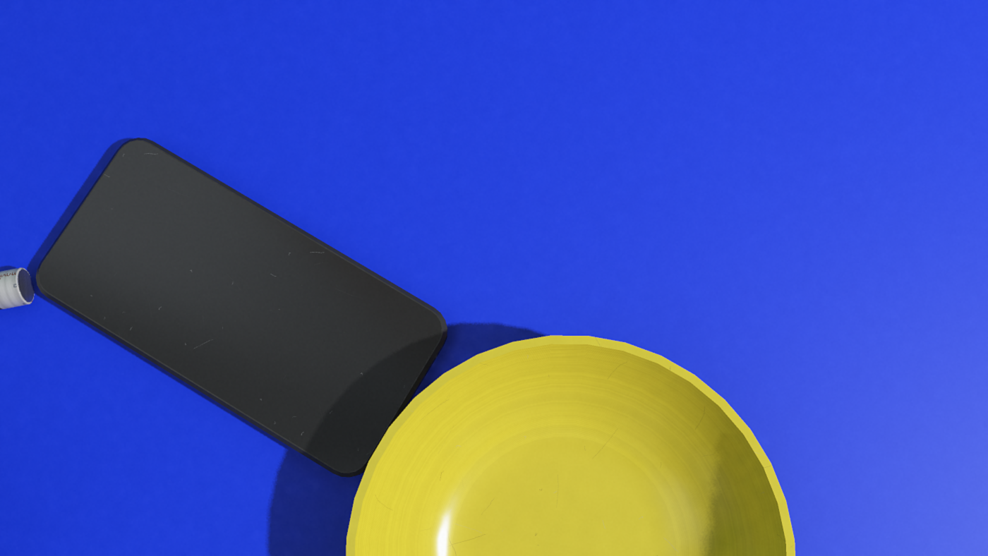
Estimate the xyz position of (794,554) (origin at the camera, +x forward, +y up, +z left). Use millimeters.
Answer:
(335, -93, -101)

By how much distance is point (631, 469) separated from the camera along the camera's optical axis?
0.371 meters

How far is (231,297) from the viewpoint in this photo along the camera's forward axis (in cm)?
37.8

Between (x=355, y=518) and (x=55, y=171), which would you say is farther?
(x=55, y=171)

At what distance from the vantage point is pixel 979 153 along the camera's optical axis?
0.396 meters

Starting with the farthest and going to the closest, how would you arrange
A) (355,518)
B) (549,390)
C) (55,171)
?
1. (55,171)
2. (549,390)
3. (355,518)

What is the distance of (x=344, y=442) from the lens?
1.209ft

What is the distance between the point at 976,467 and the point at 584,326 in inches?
6.14

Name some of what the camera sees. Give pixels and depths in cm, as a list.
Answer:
- phone (243, 305): 37.7 cm

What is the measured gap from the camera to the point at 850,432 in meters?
0.377

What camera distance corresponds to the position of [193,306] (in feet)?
1.238

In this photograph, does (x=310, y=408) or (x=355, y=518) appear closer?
(x=355, y=518)

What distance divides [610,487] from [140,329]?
0.186m

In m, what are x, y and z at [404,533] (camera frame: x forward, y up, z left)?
(0.356, -0.091, 0.032)

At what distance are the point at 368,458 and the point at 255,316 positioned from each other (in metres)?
0.069

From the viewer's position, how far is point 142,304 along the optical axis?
37.7 cm

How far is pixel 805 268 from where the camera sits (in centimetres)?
38.8

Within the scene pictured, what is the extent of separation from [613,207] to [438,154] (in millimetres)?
72
